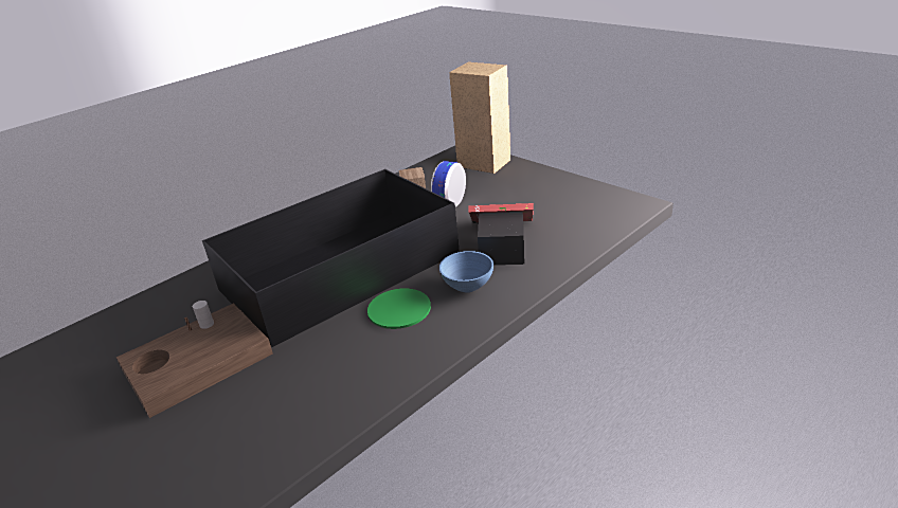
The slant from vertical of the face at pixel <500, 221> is 90 deg.
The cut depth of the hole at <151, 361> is 2 cm.
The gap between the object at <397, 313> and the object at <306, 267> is 1 cm.
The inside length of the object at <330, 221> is 34 cm.
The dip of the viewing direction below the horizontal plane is 32 deg.
